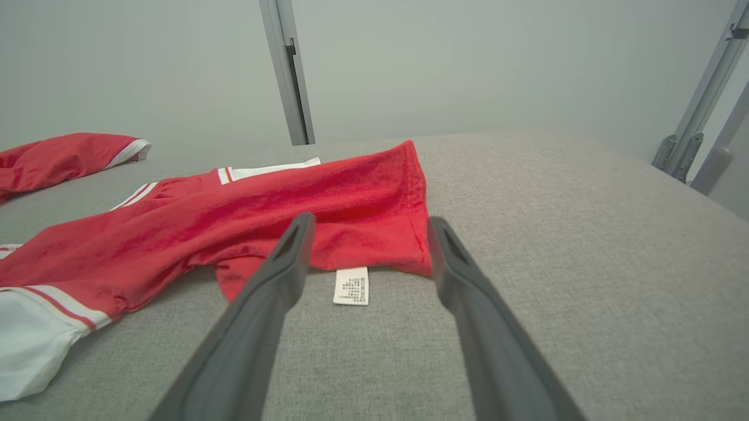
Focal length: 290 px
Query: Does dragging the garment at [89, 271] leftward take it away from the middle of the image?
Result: yes
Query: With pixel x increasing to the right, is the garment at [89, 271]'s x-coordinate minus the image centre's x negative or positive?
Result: negative
